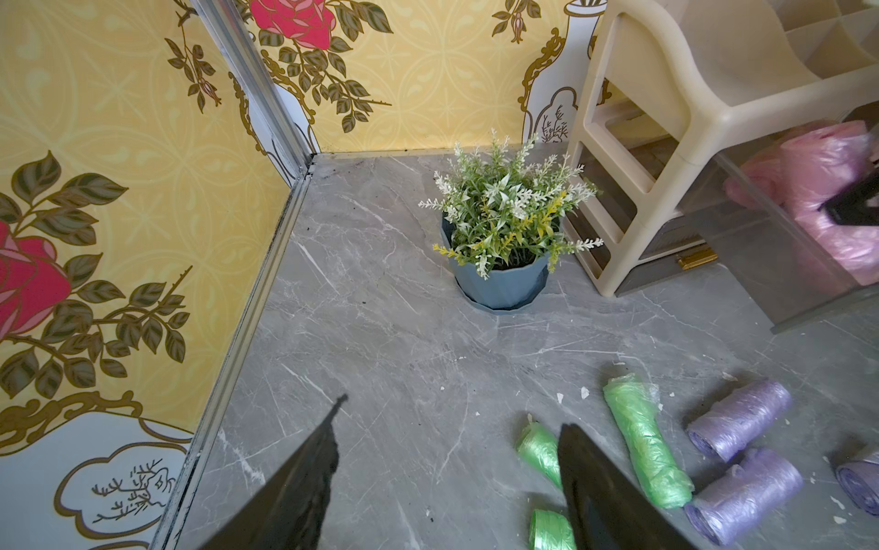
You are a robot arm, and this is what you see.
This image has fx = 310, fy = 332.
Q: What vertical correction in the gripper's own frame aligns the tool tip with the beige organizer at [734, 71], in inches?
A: up: 4.3in
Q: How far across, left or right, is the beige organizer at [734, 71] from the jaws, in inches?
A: right: 10.1in
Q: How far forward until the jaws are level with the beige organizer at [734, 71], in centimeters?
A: 24.8cm
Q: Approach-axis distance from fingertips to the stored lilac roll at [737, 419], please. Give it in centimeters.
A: 14.5cm
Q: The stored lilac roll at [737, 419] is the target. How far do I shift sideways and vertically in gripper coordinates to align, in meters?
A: right: 0.293m / down: 0.176m
